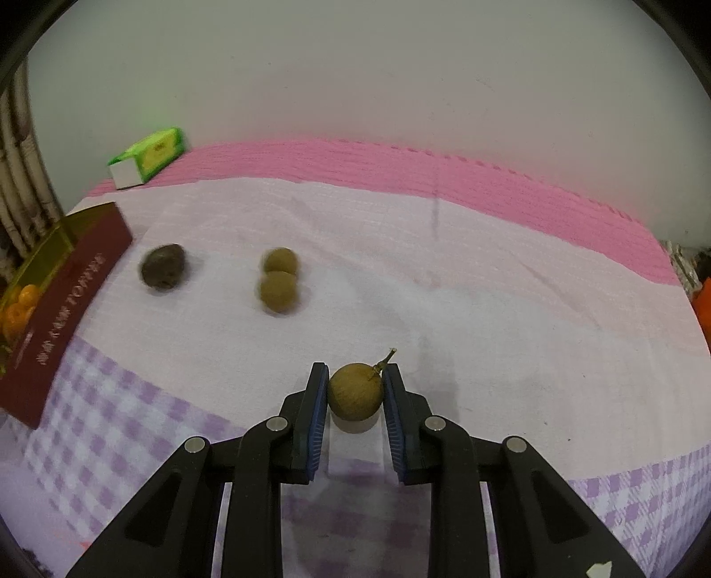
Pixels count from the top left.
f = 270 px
**The dark round fruit at 162,266 from the small brown longan at 356,391, distance? Give it in mm.**
161 mm.

**What distance is the small brown longan at 356,391 from the camera at? Give it in mm.**
104 mm.

**Depth estimate for the dark round fruit at 162,266, please. Give it in mm.**
161 mm.

**what depth is the spot at 220,98 at
Give it in mm.**
326 mm.

**depth check: the spot at 361,108 vs the spot at 547,210, which is farther**
The spot at 361,108.

